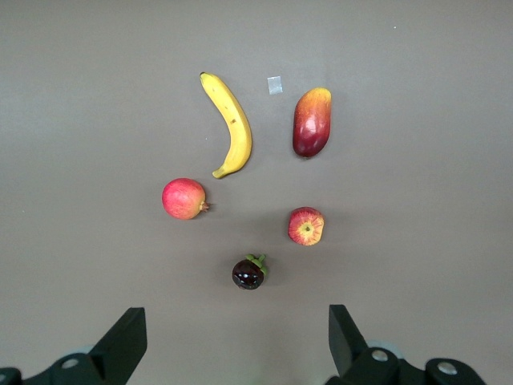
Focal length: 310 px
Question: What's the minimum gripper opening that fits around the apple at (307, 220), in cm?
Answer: 6.1 cm

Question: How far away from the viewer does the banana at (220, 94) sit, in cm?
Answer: 54.3 cm

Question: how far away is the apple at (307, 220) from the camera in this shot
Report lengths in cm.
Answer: 54.6 cm

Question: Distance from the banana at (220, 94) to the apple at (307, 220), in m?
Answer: 0.268 m

